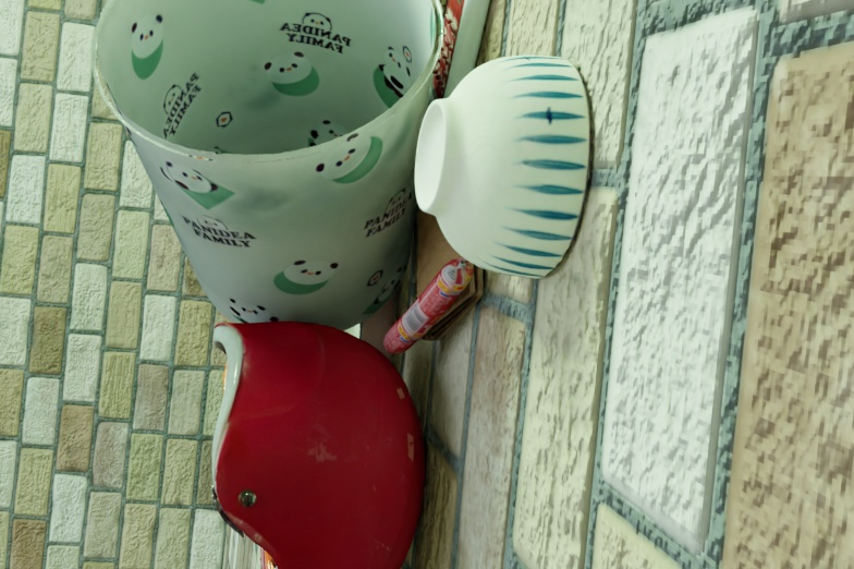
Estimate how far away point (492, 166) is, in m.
0.48
